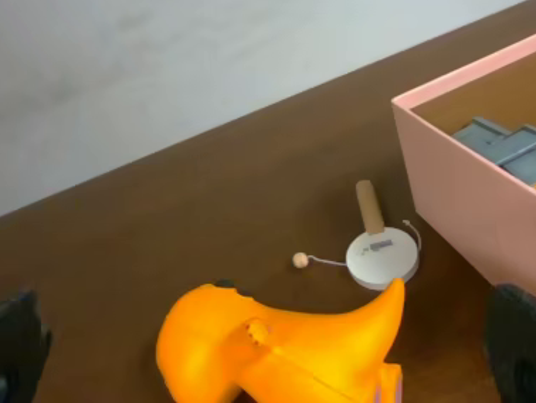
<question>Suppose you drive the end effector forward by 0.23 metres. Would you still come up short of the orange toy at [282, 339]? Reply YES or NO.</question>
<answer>NO</answer>
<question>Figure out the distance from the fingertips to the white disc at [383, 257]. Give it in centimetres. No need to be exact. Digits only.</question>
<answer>24</answer>
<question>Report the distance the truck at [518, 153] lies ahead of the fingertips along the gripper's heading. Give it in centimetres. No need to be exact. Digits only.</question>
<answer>17</answer>
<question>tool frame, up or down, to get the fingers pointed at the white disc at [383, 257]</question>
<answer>down</answer>
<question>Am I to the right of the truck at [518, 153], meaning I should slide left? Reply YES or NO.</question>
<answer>NO</answer>
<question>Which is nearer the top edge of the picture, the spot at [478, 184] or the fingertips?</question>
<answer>the spot at [478, 184]</answer>
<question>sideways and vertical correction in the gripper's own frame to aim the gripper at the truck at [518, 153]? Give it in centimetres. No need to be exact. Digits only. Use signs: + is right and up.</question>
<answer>[15, -5]</answer>
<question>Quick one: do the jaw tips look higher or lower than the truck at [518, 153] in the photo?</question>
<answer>lower</answer>
